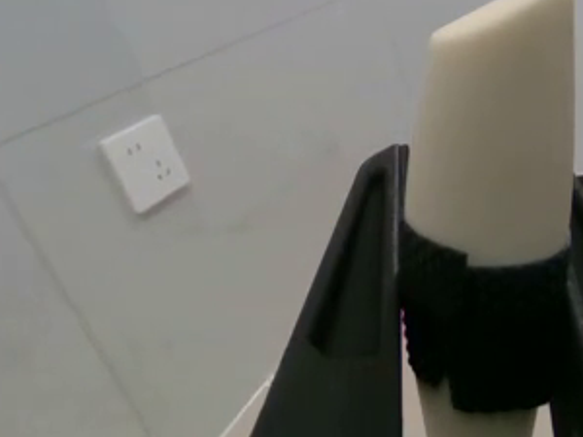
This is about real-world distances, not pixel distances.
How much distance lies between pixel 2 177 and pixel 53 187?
0.154 feet

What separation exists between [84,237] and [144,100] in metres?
0.178

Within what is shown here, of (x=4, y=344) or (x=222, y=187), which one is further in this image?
(x=222, y=187)

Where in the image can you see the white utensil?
(494, 140)

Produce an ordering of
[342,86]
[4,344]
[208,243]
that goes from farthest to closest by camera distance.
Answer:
[342,86] → [208,243] → [4,344]

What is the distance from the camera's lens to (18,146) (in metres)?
0.641

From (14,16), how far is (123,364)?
35.2 centimetres

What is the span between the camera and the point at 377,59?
1188 millimetres

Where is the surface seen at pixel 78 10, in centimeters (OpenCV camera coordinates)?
(-21.4, -21.7, 70.9)

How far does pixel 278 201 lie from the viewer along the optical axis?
91.5 cm

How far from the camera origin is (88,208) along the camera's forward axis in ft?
2.254

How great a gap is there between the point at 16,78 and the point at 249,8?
0.376m

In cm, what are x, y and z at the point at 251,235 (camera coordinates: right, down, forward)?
(-4.6, 2.1, 86.4)

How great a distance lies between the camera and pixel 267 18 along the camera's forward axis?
0.951m

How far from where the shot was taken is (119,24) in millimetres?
748

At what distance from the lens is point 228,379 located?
2.607 feet

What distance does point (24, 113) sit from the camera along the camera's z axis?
0.650 metres

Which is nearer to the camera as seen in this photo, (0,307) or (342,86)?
(0,307)
